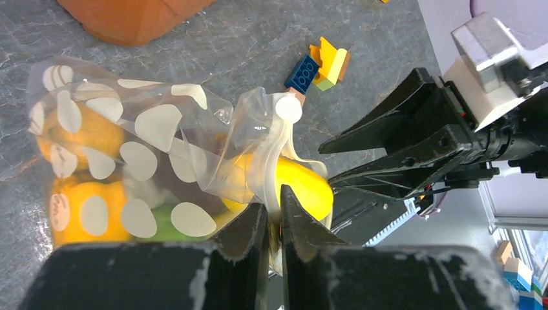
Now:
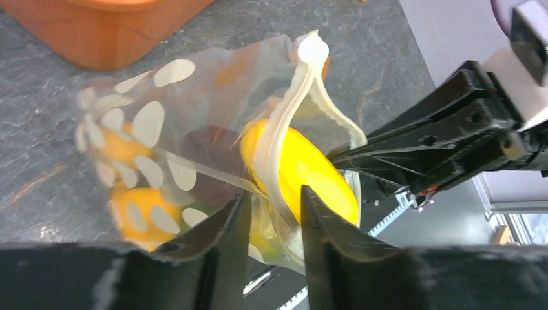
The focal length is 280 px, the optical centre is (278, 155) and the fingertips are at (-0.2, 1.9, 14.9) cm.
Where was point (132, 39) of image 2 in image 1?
[158, 12]
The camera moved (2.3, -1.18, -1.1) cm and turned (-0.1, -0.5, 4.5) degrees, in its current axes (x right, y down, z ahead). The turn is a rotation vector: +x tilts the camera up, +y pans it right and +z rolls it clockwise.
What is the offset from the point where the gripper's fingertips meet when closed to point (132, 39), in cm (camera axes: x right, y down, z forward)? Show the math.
In image 1: (158, 12)
Lens distortion: small
Without the rotation = (158, 12) rotated by (0.1, 0.5, -4.5) degrees = (150, 22)
Disparity in x = 150 − 132 = 18 px
Pixels from centre = 150 − 278 = -128 px
Depth = (focal length × move right − pixels from centre × move ahead) ÷ disparity = (280 × 2.3 − (-128) × (-1.1)) ÷ 18 = (644 − 140.8) ÷ 18 = 503.2 ÷ 18 = 28.0 cm
Right of the camera ≈ -14.8 cm
Down from the camera ≈ -11.8 cm
Offset = (right, down, depth) − fingertips = (-14.8, -11.8, 28.0) − (-0.2, 1.9, 14.9) = (-14.6, -13.7, 13.1) cm
Between the fingers? no
